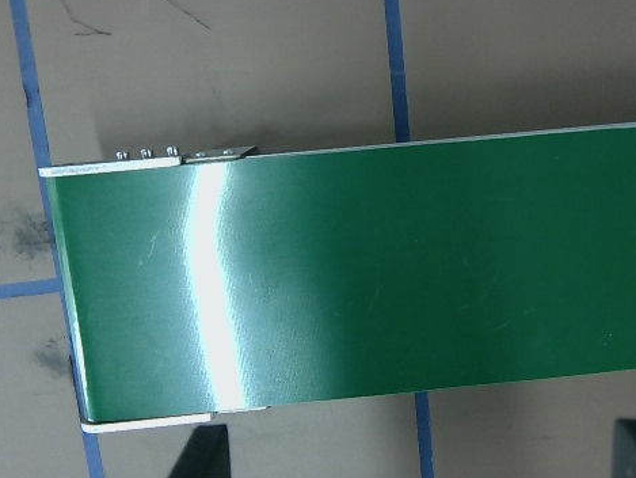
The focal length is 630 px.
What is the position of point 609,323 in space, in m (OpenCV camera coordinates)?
(0.177, 0.052, 0.371)

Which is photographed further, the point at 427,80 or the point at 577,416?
the point at 577,416

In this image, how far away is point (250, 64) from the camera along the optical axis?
1.369 feet

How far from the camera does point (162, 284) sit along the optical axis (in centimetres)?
37.8

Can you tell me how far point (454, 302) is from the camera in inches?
14.65

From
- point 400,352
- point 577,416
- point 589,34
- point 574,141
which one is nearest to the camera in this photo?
point 574,141

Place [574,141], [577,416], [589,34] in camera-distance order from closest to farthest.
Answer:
[574,141] → [589,34] → [577,416]

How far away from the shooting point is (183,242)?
372mm

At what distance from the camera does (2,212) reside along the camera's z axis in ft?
1.46

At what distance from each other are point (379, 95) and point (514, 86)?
0.303 feet

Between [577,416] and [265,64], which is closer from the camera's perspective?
[265,64]

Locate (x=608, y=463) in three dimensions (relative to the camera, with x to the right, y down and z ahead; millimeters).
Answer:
(218, 169, 464)

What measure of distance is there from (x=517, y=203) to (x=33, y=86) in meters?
0.32

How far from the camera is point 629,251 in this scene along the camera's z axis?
36.3 cm

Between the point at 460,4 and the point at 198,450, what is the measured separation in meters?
0.35

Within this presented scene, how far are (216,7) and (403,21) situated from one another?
0.405ft

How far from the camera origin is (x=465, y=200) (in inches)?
14.21

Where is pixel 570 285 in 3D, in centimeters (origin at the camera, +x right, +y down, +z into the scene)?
(15.1, 2.8, 36.8)

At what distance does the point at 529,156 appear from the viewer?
355 millimetres

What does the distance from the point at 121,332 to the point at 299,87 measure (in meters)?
0.19

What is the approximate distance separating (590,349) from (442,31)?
0.736ft

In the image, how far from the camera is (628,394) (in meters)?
0.45

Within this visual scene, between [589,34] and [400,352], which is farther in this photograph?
[589,34]
